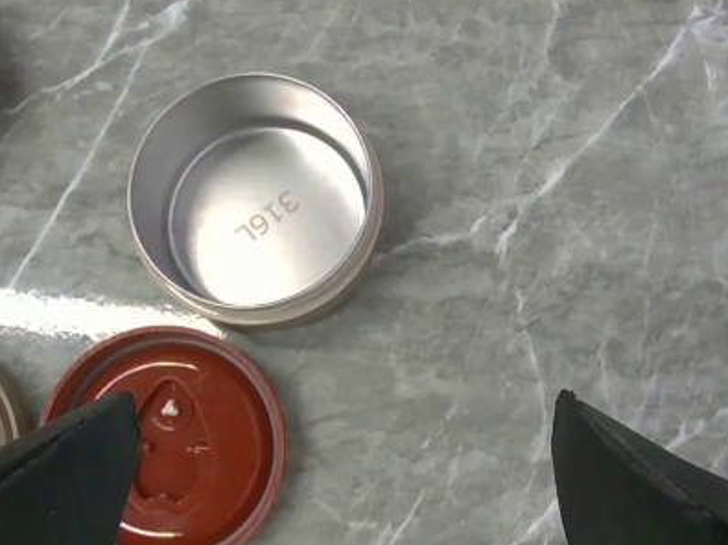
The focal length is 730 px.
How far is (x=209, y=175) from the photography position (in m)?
0.372

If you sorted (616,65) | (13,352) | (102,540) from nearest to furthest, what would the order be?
(102,540) → (13,352) → (616,65)

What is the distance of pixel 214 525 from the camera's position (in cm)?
33.7

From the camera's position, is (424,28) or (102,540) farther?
(424,28)

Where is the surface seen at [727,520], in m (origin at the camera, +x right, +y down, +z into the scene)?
(0.042, 0.029, 0.081)

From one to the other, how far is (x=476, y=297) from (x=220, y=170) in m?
0.145

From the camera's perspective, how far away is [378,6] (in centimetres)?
40.3

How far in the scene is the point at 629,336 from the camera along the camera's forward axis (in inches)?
14.19

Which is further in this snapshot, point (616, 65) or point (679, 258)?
point (616, 65)

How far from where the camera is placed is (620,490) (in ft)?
0.350

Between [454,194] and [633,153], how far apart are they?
9.6 centimetres

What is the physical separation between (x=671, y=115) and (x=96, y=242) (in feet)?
1.010

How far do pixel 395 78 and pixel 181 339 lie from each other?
0.580 ft

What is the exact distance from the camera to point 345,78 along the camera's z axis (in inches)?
15.50

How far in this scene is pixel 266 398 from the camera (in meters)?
0.347

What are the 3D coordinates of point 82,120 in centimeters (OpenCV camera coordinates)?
(-15.0, -8.1, 39.1)

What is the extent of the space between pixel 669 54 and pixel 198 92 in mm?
249

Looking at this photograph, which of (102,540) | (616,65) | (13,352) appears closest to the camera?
(102,540)

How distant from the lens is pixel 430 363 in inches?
14.13

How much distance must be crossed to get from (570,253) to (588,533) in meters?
0.264

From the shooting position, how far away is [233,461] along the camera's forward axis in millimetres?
343

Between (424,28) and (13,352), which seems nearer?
(13,352)

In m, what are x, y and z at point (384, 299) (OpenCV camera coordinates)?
(0.010, 0.014, 0.367)
